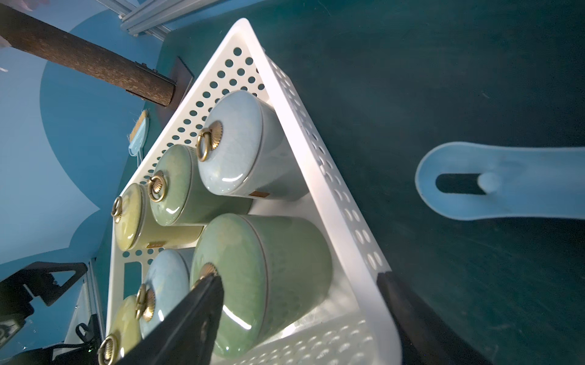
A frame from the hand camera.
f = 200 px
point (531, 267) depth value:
112 mm
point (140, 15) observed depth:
489 mm
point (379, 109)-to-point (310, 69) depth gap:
58 mm
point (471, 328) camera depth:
122 mm
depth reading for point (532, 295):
110 mm
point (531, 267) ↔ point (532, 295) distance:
14 mm
